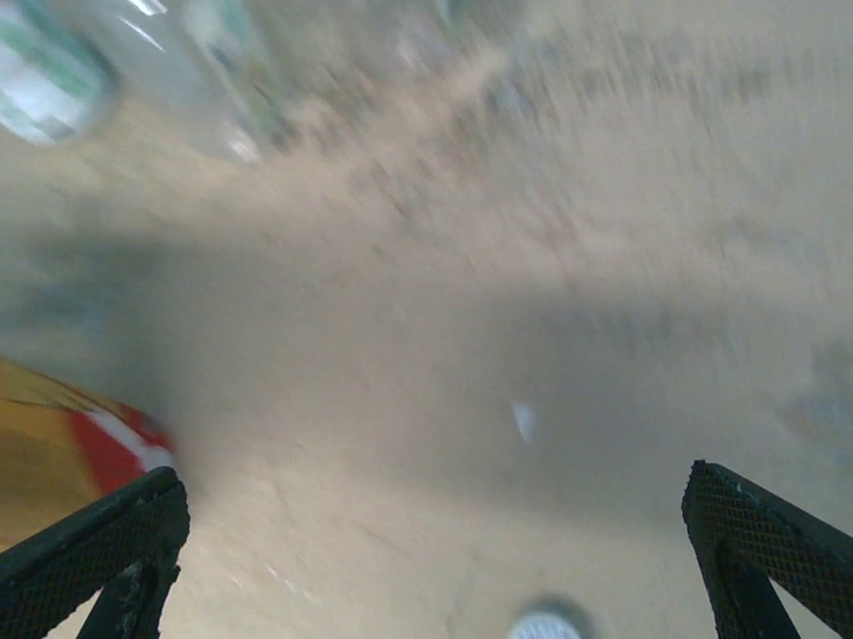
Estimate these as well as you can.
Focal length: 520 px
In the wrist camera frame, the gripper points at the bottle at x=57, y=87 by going up.
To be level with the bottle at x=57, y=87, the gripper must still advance 0.247 meters.
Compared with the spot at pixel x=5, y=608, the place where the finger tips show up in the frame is higher.
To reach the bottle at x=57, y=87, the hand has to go left.
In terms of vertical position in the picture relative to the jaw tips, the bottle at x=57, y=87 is further up.
